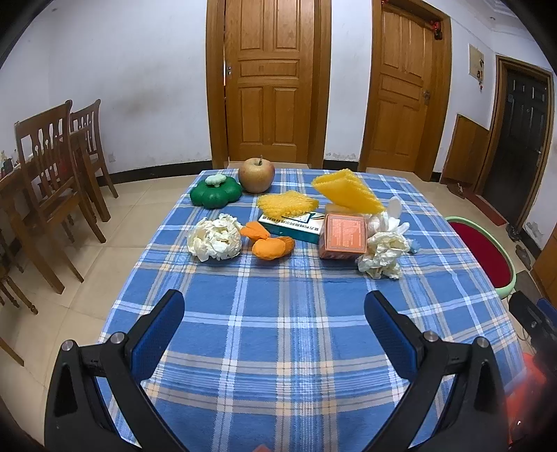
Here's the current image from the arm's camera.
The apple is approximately 64 millimeters in width.
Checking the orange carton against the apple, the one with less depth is the orange carton.
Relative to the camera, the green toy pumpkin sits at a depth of 349 millimeters.
